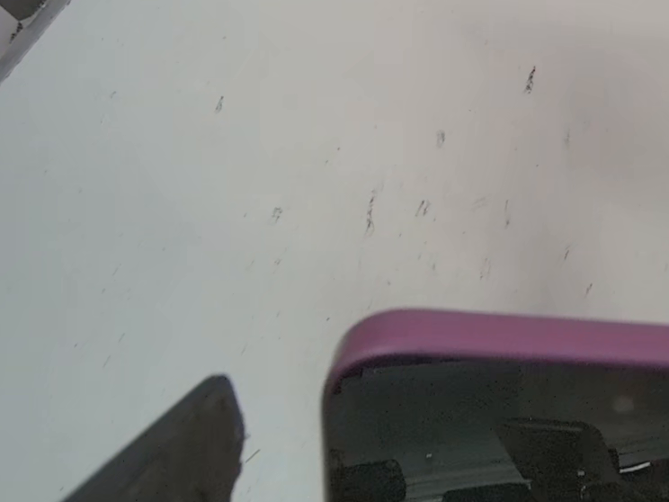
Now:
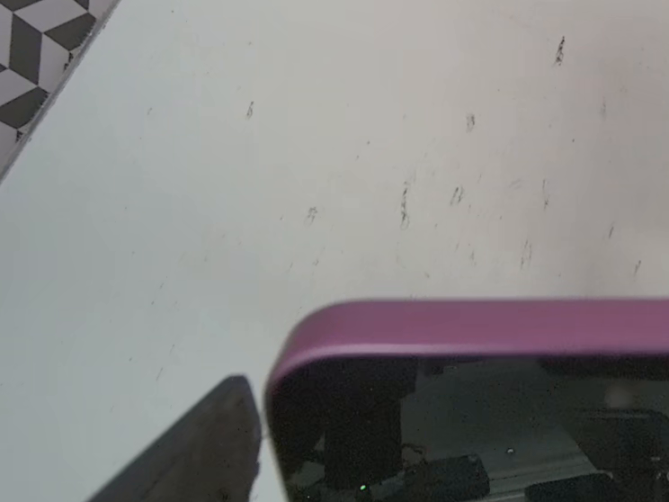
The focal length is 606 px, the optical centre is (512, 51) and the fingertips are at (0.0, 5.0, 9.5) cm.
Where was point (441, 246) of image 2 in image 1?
[404, 255]
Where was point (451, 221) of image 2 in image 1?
[415, 232]
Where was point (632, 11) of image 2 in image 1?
[598, 49]
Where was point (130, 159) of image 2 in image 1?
[87, 141]
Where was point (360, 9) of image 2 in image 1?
[336, 16]
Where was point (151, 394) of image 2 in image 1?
[97, 383]
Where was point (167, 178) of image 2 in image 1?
[126, 164]
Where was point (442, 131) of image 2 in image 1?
[411, 145]
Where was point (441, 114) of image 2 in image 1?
[411, 129]
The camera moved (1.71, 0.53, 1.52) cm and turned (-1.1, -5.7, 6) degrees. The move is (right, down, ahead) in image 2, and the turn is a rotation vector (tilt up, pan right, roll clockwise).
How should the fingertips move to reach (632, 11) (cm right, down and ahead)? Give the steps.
Match in image 1: (598, 49)
Lens distortion: small
Corrected for the turn = (598, 49) rotated by (1.1, 5.7, -6) degrees = (659, 25)
Shift in x = 659 − 632 = 27 px
Pixels from centre = 659 − 512 = 147 px
Depth = (focal length × move right − pixels from centre × move ahead) ÷ shift = (606 × 1.71 − 147 × 1.52) ÷ 27 = (1036.26 − 223.44) ÷ 27 = 812.82 ÷ 27 = 30.1 cm
Right of the camera = (x − centre x) × depth ÷ focal length = (632 − 512) × 30.1 ÷ 606 = 6.0 cm
Down from the camera = (y − centre y) × depth ÷ focal length = (11 − 51) × 30.1 ÷ 606 = -2.0 cm
From the fingertips = (right, down, depth) − fingertips = (6.0, -2.0, 30.1) − (0.0, 5.0, 9.5) = (6.0, -7.0, 20.6) cm
Between the fingers? no
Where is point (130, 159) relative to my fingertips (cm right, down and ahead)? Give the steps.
Match in image 1: (87, 141)
Lens distortion: small
Corrected for the turn = (87, 141) rotated by (1.1, 5.7, -6) degrees = (183, 162)
Shift in x = 183 − 130 = 53 px
Pixels from centre = 183 − 512 = -329 px
Depth = (focal length × move right − pixels from centre × move ahead) ÷ shift = (606 × 1.71 − (-329) × 1.52) ÷ 53 = (1036.26 − (-500.08)) ÷ 53 = 1536.34 ÷ 53 = 29.0 cm
Right of the camera ≈ -18.4 cm
Down from the camera ≈ 4.9 cm
From the fingertips = (right, down, depth) − fingertips = (-18.4, 4.9, 29.0) − (0.0, 5.0, 9.5) = (-18.4, -0.1, 19.5) cm
Between the fingers? no
